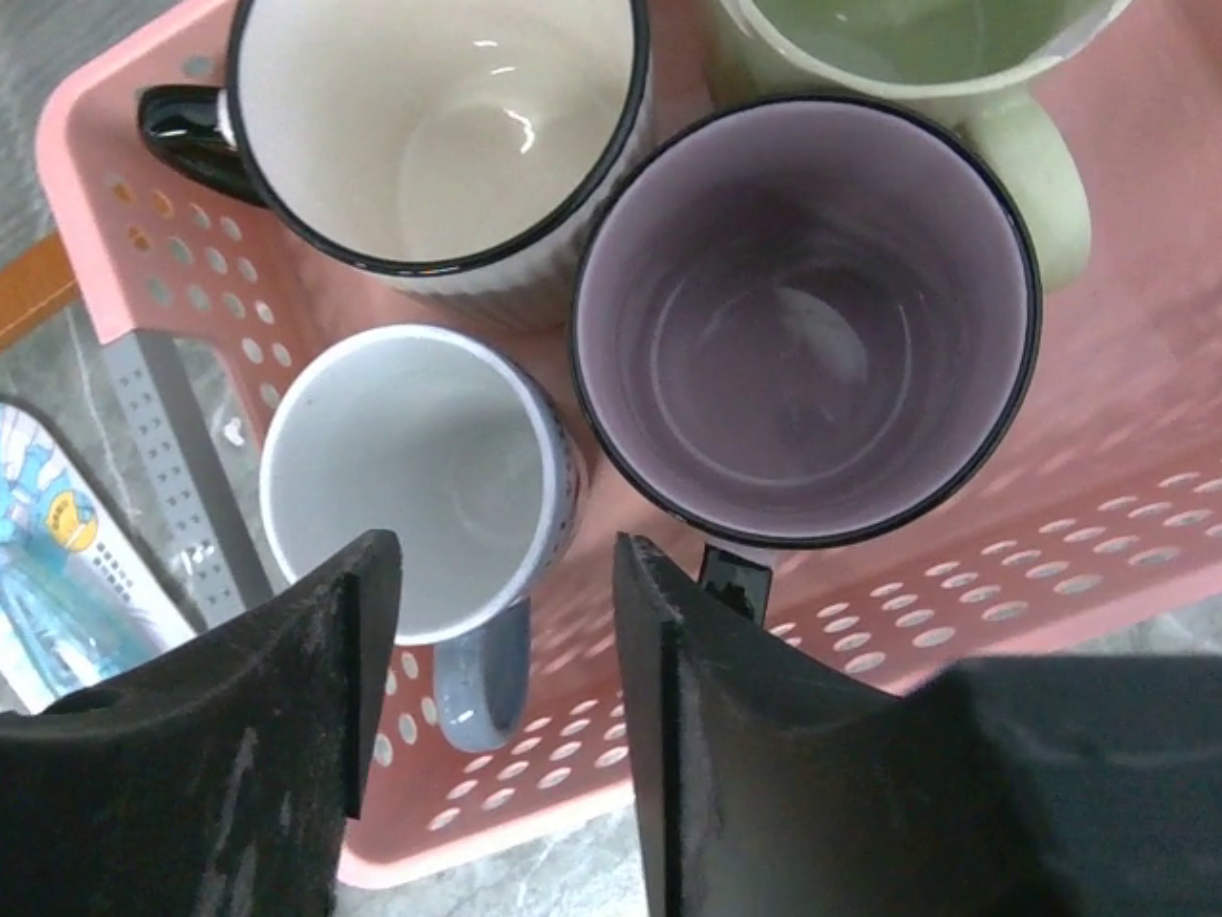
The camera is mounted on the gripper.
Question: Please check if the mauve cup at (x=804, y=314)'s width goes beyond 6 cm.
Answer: Yes

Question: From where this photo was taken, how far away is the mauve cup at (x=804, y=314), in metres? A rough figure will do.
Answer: Approx. 0.24 m

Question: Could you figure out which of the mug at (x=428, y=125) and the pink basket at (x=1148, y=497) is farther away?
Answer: The mug

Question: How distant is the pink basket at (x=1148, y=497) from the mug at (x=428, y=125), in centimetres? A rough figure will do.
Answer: Approx. 22 cm

